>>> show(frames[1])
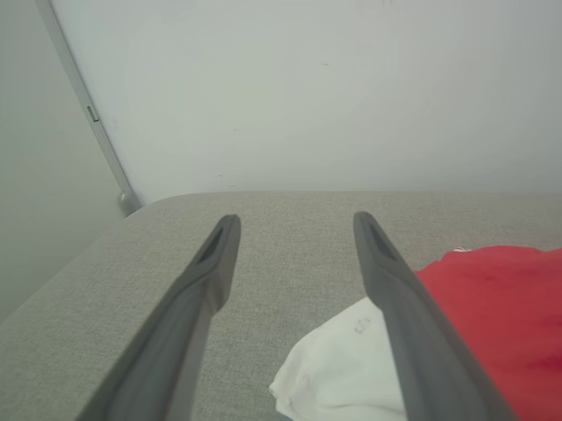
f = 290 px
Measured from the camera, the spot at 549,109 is forty-five centimetres away.
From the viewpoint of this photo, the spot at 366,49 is forty-nine centimetres away.
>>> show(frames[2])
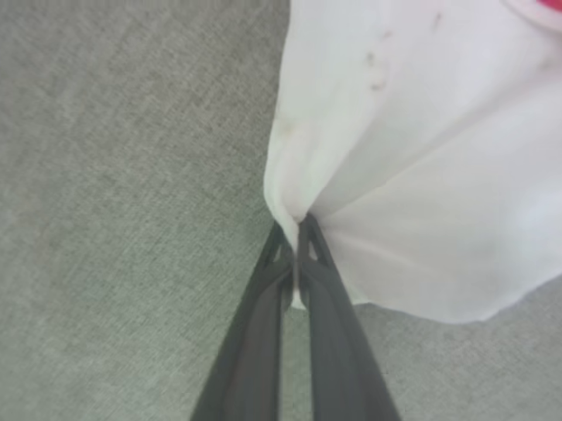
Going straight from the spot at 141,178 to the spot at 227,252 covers four centimetres.
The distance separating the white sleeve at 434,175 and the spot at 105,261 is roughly eleven centimetres.
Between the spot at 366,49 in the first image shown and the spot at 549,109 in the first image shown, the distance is thirty-five centimetres.
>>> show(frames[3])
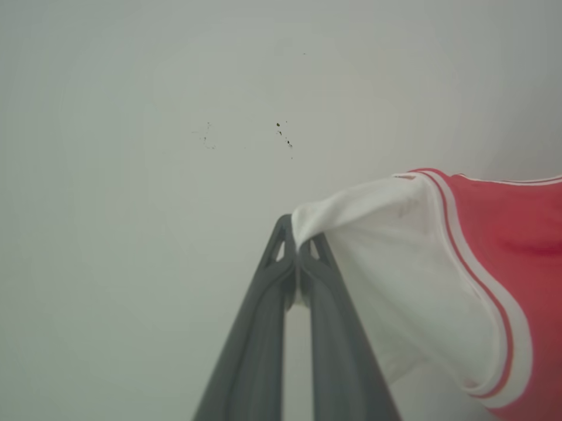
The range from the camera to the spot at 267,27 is thirty-nine centimetres.
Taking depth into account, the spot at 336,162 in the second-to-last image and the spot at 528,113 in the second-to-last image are six centimetres apart.
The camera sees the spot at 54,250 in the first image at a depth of sixty-three centimetres.
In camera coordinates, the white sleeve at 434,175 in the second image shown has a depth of eight centimetres.
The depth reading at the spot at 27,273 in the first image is fifty-seven centimetres.
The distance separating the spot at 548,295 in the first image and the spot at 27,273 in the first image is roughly seventy-eight centimetres.
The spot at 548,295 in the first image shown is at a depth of nineteen centimetres.
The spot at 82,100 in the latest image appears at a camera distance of thirty-eight centimetres.
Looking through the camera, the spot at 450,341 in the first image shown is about six centimetres away.
